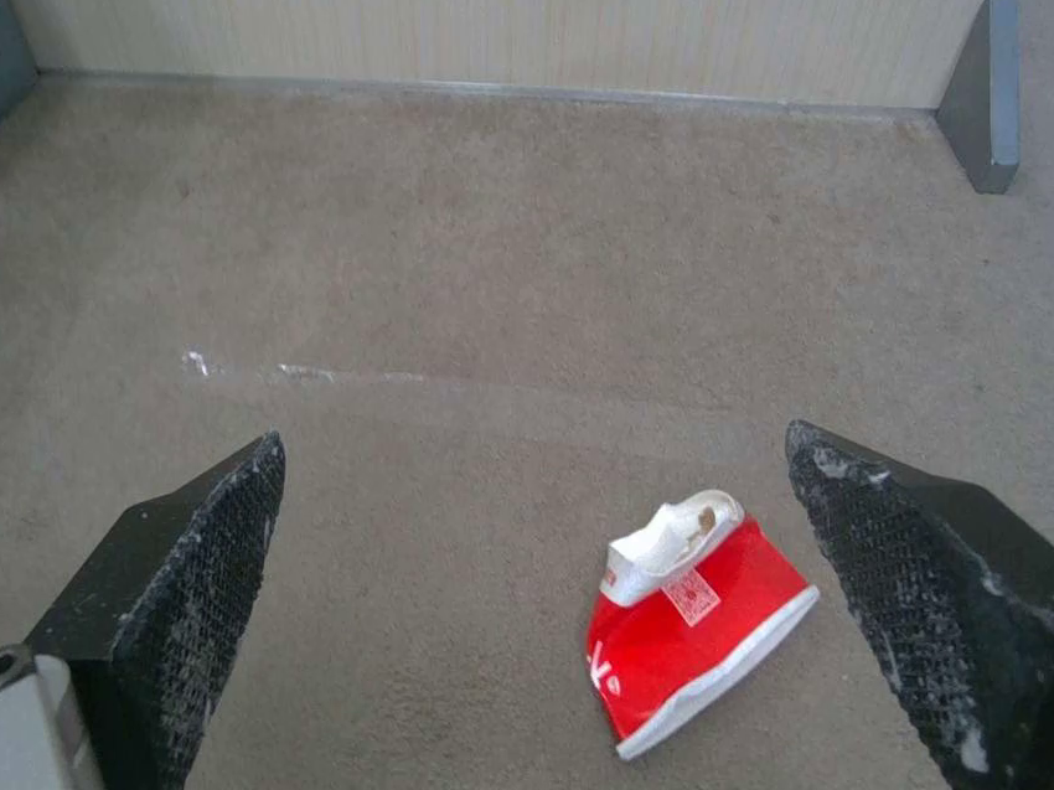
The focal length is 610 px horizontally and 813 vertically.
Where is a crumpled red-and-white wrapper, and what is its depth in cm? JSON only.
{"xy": [691, 631], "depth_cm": 38.9}
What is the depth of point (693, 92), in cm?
77.3
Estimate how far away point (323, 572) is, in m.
0.424
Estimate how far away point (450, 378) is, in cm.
52.0
